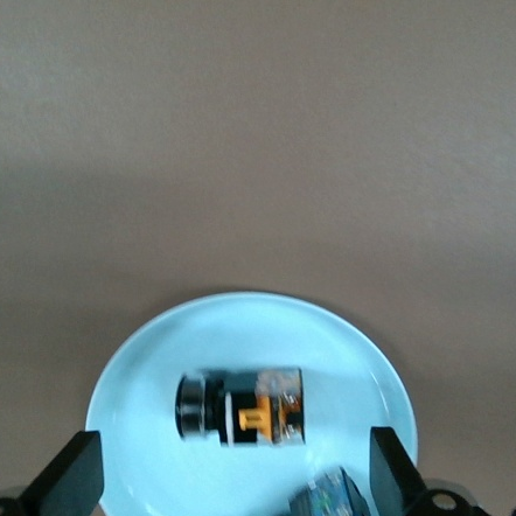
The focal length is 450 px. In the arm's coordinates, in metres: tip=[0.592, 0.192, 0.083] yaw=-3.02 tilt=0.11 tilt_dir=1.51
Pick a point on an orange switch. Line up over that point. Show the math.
Orange switch: at (242, 408)
Spot straight below the gripper: (252, 345)
Gap right in the image ≈ -0.005 m
Gap up in the image ≈ -0.022 m
Image right, in the arm's axes = (cos(yaw), sin(yaw)) = (cos(-3.02), sin(-3.02)) = (-0.993, -0.121)
Image up, in the arm's axes = (-sin(yaw), cos(yaw)) = (0.121, -0.993)
Move = gap right * image right + gap up * image up = -0.005 * (-0.993, -0.121) + (-0.022) * (0.121, -0.993) = (0.002, 0.022) m
Goal = tip + move = (0.592, 0.192) + (0.002, 0.022) = (0.594, 0.214) m
Length of the move = sqrt(0.002^2 + 0.022^2) = 0.022 m
Lined up to begin with (within 0.02 m)? 0.022 >= 0.02, so no
